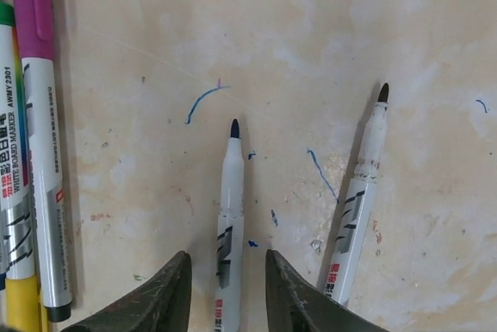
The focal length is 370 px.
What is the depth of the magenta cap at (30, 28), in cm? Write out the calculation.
Real size ≈ 1.3 cm
Opposite edges: (16, 29), (52, 28)
Size in the image = √((52 - 16)² + (29 - 28)²) = 36 px
Distance = focal length × real size / size in the image = 370 × 1.3 / 36 = 13.4 cm
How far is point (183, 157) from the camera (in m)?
0.145
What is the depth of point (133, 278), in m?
0.154
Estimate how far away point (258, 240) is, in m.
0.152
